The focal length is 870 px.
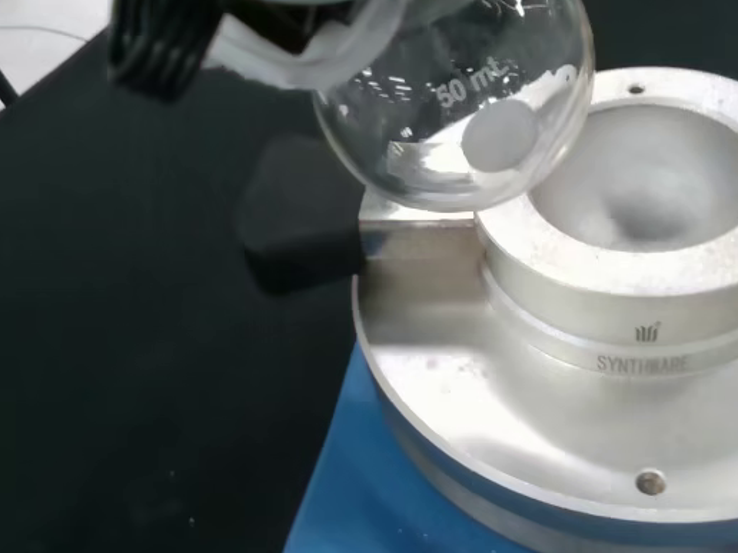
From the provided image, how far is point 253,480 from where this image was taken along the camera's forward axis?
301 millimetres

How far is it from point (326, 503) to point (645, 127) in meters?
0.122

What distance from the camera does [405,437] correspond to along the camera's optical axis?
0.691 ft

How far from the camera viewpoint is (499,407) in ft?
0.634

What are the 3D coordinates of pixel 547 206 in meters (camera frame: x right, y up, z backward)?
(0.042, 0.017, -0.206)

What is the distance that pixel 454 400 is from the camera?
7.72 inches

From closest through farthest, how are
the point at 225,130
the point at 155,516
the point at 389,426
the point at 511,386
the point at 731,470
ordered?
the point at 731,470
the point at 511,386
the point at 389,426
the point at 155,516
the point at 225,130

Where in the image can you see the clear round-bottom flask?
(461, 87)

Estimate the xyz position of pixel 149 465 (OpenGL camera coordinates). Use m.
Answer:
(-0.078, -0.067, -0.313)

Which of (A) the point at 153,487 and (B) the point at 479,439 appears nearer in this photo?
(B) the point at 479,439

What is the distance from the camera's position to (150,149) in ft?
1.445

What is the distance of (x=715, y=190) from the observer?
0.203 metres

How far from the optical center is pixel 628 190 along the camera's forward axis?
0.212 m

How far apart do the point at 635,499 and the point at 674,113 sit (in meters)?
0.093

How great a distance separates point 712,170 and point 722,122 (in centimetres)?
1.1

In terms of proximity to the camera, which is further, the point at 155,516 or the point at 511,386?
the point at 155,516

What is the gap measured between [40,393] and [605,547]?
238 millimetres

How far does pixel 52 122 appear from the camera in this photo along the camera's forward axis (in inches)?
18.56
